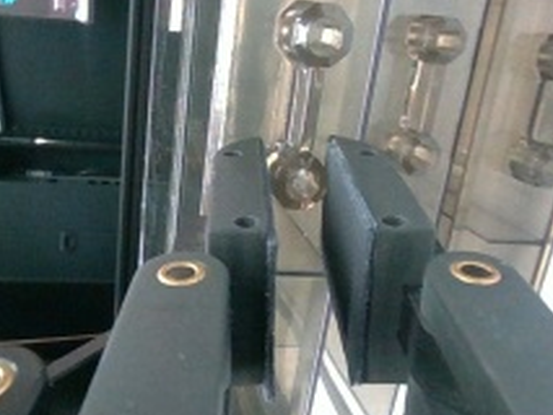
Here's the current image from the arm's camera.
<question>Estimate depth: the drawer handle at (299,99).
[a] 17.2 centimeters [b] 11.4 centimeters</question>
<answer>[b]</answer>
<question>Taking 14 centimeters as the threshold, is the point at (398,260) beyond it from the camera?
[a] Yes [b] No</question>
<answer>[b]</answer>
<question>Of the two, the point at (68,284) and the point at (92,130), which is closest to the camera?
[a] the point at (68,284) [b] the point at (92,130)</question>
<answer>[a]</answer>
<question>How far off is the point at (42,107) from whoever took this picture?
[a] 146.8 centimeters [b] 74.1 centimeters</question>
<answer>[a]</answer>
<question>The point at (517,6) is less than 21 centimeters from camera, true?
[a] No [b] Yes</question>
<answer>[b]</answer>
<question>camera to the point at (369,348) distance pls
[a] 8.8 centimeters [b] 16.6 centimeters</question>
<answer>[a]</answer>
